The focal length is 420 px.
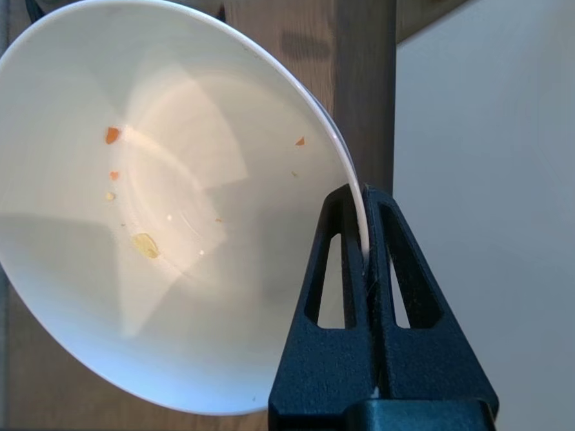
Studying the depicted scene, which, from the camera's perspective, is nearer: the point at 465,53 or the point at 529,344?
the point at 529,344

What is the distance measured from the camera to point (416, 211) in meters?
0.506

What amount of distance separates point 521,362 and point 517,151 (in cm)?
18.9

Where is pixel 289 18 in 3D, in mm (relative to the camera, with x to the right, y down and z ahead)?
(4, -299, 631)

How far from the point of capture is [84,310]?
0.540 feet

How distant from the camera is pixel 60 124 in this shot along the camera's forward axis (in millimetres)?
146

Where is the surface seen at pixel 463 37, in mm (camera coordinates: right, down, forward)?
(186, -188, 423)

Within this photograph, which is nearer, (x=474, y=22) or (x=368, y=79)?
(x=474, y=22)

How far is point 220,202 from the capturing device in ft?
0.574

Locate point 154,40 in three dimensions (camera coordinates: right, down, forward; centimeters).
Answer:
(-3.8, -5.1, 12.5)

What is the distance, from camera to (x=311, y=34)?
0.643 m

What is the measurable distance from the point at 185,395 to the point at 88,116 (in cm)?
10.5

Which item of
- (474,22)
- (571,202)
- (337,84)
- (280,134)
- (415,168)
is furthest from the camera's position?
(337,84)

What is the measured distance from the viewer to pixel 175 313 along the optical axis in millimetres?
180

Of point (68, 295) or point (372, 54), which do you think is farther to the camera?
point (372, 54)

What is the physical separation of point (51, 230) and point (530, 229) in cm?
34.7

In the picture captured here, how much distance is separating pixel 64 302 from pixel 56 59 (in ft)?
0.283

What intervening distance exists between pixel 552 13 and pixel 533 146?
4.27 inches

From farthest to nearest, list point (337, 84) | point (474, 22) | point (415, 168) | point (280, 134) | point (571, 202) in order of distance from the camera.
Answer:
1. point (337, 84)
2. point (415, 168)
3. point (474, 22)
4. point (571, 202)
5. point (280, 134)

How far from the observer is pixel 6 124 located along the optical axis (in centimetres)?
13.4

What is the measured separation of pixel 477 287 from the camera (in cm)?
40.2

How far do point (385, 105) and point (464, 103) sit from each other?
0.891 feet

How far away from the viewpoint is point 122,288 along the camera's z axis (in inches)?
6.90
